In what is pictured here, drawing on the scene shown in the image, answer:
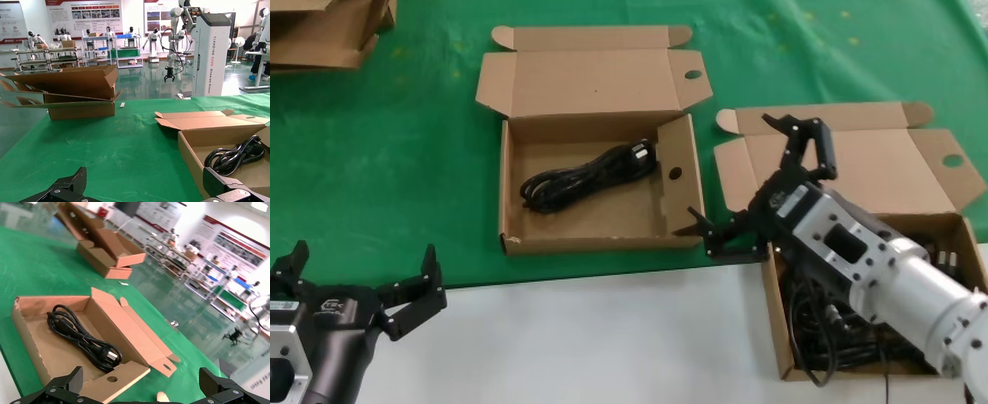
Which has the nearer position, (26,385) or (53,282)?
(26,385)

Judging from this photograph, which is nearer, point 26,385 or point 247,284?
point 26,385

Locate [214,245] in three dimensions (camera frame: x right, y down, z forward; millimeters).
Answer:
(2331, -1749, 4881)

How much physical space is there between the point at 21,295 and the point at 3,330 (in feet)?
0.380

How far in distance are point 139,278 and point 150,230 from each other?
10.880 ft

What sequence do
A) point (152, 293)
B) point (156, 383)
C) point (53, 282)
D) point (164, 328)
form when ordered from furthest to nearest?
point (152, 293), point (164, 328), point (53, 282), point (156, 383)

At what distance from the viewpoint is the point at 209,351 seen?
220.9cm

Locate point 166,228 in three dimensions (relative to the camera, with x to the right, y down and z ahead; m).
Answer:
(1.035, -2.521, 5.481)

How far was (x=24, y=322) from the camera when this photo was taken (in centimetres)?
27.6

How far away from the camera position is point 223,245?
4.748 m

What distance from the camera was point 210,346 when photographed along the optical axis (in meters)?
2.379

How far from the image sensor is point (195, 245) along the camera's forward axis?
5.151 m

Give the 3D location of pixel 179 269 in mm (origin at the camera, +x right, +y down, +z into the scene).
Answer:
(1323, -1038, 5001)

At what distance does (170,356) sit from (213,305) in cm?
432.7

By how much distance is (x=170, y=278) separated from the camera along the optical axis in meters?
4.546

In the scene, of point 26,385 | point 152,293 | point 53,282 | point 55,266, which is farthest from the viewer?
point 152,293

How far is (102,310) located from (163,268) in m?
4.961

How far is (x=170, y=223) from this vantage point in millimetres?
5411

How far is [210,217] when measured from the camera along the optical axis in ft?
15.908

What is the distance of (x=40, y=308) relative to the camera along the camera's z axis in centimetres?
35.9

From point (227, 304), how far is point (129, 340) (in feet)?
14.533

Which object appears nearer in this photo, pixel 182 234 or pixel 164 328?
pixel 164 328

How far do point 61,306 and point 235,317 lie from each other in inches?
181.99
